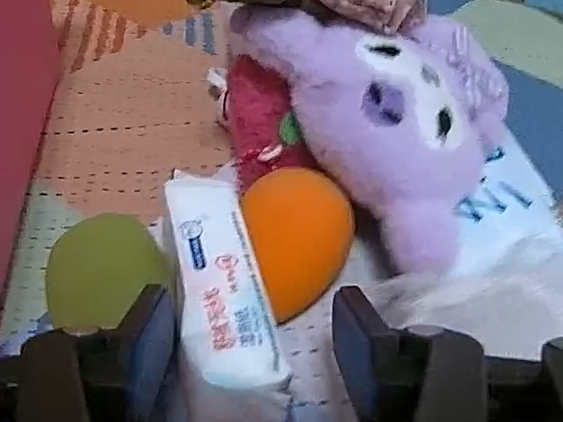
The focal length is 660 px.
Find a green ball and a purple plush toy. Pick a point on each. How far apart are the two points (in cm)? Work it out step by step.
Green ball: pixel (102, 261), depth ≈ 18.7 cm
Purple plush toy: pixel (394, 141), depth ≈ 20.4 cm
Gap across the image ≈ 9.5 cm
Depth gap = 20.4 − 18.7 = 1.7 cm
Total distance = √(gap across the image² + depth gap²) = √(9.5² + 1.7²) = 9.7 cm
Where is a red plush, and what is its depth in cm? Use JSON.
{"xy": [257, 119], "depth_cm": 23.5}
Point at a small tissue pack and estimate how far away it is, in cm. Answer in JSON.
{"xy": [226, 301], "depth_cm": 16.9}
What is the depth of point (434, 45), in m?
0.237
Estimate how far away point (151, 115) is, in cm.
30.5
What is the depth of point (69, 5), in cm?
40.6
